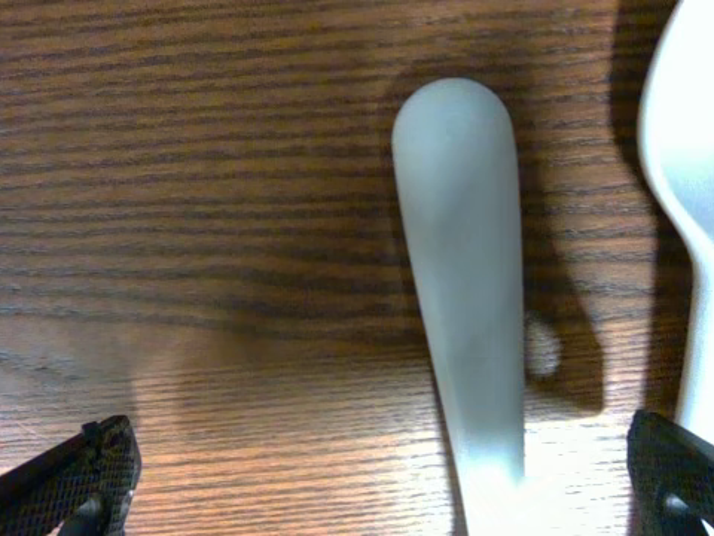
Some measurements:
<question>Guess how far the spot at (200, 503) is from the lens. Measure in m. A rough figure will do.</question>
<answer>about 0.11 m</answer>
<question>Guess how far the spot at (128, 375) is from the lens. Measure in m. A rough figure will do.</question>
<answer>about 0.10 m</answer>
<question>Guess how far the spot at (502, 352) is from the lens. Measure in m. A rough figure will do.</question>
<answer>about 0.10 m</answer>
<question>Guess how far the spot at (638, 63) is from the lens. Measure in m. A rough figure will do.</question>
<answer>about 0.09 m</answer>
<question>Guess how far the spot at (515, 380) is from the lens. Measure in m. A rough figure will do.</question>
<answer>about 0.10 m</answer>
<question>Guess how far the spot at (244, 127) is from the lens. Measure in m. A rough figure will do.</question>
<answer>about 0.09 m</answer>
